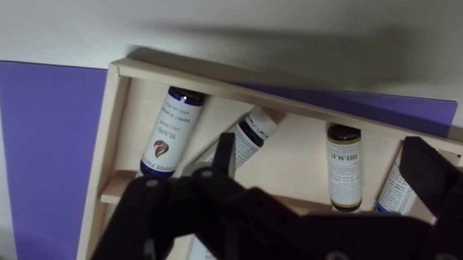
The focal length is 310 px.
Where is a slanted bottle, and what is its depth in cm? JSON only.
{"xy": [247, 146], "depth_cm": 20.7}
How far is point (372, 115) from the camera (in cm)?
24.2
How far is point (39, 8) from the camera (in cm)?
18.8
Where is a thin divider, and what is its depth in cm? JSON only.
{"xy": [115, 188], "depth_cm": 21.1}
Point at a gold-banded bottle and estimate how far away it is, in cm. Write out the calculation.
Pixel: (344, 171)
Endpoints: (327, 167), (363, 166)
Span in the image = √((363 − 327)² + (167 − 166)²) = 36 px
True span ≈ 2.6 cm
Distance = focal length × true span ÷ span in the image = 310 × 2.6 ÷ 36 = 22.4 cm
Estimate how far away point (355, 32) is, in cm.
22.0
